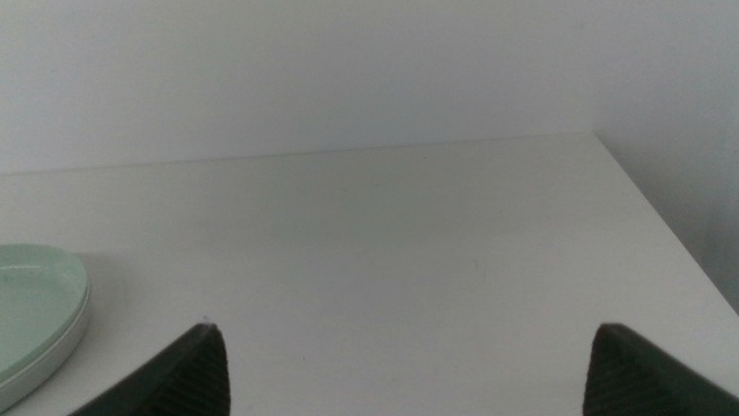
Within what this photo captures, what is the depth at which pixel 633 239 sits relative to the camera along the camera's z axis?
0.46 meters

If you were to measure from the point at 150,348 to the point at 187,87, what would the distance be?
0.31 meters

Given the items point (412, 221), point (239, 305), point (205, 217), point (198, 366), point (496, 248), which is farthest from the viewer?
point (205, 217)

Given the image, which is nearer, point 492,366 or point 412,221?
point 492,366

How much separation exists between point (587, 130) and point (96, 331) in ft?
1.67

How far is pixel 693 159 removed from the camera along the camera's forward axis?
2.155 ft

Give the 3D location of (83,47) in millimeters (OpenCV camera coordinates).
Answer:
(-280, -157, 584)

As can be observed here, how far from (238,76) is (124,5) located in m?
0.12

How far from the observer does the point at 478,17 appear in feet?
1.91

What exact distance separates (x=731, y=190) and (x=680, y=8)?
0.20m

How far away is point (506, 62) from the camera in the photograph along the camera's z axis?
0.60 m

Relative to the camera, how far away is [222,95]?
609 mm

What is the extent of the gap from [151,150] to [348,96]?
220 millimetres

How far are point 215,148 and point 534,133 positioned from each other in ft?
1.13

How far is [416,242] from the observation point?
474 mm

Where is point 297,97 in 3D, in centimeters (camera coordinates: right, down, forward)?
(-7.5, -11.4, 61.4)

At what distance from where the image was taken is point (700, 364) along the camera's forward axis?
13.29 inches

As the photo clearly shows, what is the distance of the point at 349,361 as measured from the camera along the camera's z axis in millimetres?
358

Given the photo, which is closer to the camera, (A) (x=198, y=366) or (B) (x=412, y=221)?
(A) (x=198, y=366)

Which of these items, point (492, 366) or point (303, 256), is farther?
point (303, 256)

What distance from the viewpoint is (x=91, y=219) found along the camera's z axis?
1.812 ft

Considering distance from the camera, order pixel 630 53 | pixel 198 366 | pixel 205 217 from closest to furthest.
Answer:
pixel 198 366, pixel 205 217, pixel 630 53

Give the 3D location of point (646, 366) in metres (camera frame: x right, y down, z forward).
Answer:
(0.045, 0.026, 0.096)
